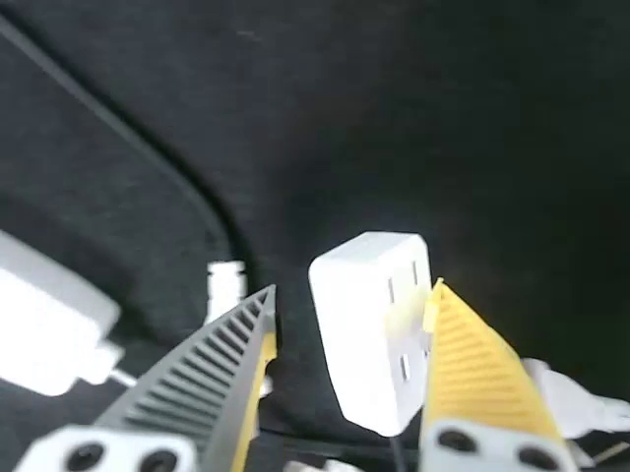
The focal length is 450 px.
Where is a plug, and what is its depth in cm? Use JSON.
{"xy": [370, 284], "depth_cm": 10.4}
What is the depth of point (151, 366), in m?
0.145
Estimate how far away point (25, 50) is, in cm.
12.0
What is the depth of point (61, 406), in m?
0.149
